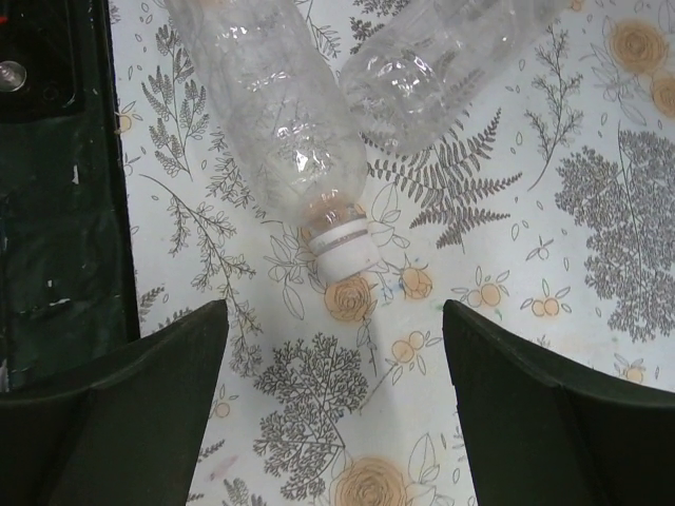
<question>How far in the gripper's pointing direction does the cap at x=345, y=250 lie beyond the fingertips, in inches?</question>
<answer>1.8</answer>
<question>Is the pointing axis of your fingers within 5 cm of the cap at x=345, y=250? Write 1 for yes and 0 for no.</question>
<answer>1</answer>
